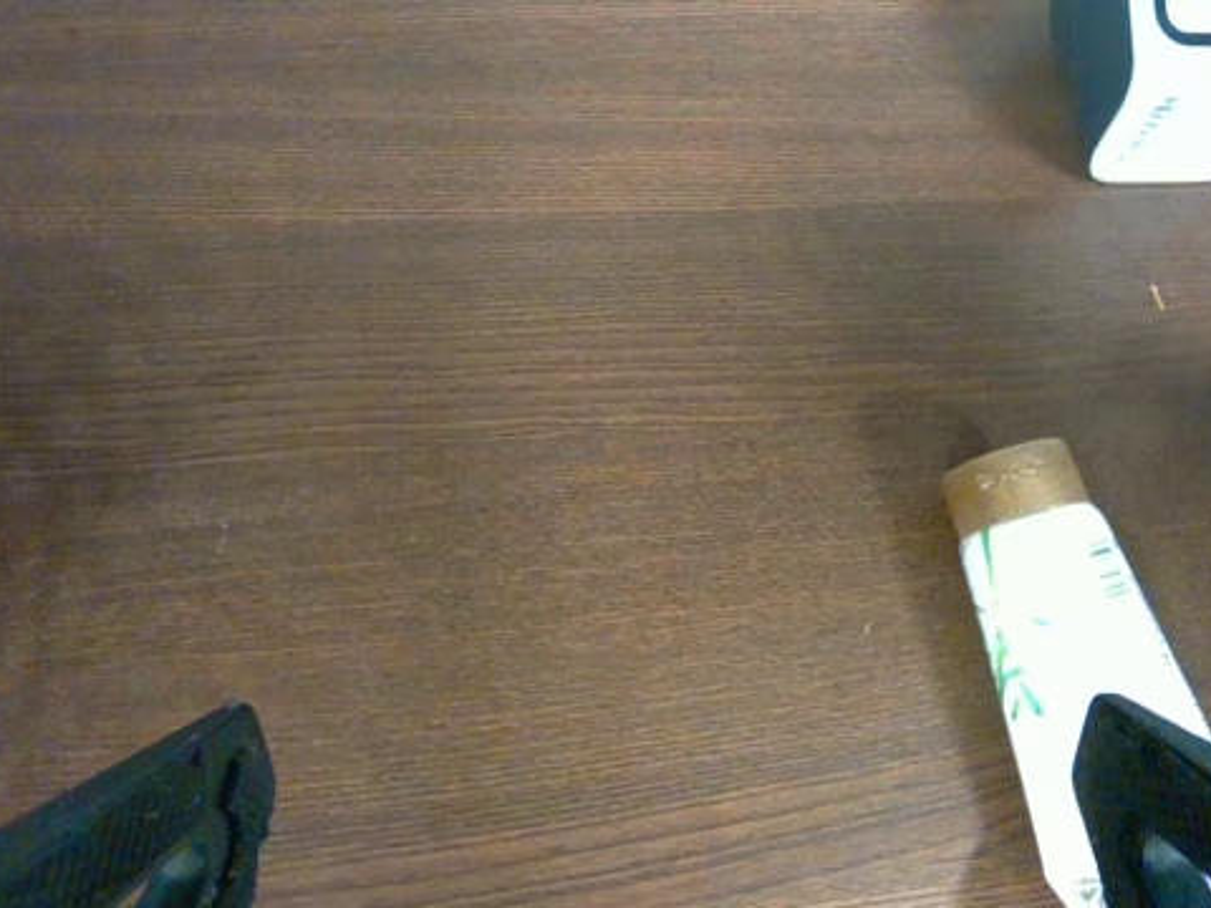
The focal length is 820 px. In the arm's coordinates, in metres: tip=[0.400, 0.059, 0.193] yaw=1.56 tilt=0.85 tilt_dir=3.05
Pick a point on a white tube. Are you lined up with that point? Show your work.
White tube: at (1055, 629)
Where the gripper would land if it went straight down: (623, 774)
Gap right in the picture ≈ 0.142 m
Gap up in the picture ≈ 0.047 m
Picture right, in the arm's axes = (cos(yaw), sin(yaw)) = (cos(1.56), sin(1.56)) = (0.011, 1.000)
Picture up, in the arm's axes = (-sin(yaw), cos(yaw)) = (-1.000, 0.011)
Move = gap right × picture right + gap up × picture up = 0.142 × (0.011, 1.000) + 0.047 × (-1.000, 0.011) = (-0.045, 0.143) m
Goal = tip + move = (0.400, 0.059) + (-0.045, 0.143) = (0.355, 0.202) m
Distance to move = √((-0.045)² + 0.143²) = 0.150 m
Lined up (within 0.02 m)? 0.150 ≥ 0.02, so no
